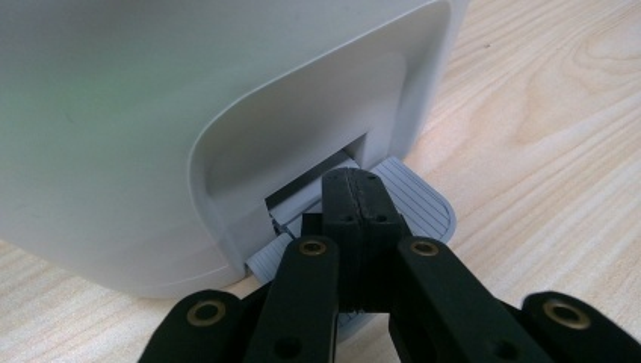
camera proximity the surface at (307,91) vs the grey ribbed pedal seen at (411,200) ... The surface at (307,91).
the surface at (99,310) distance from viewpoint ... 10.9cm.
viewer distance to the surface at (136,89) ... 4.3cm.
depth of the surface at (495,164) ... 13.9cm.
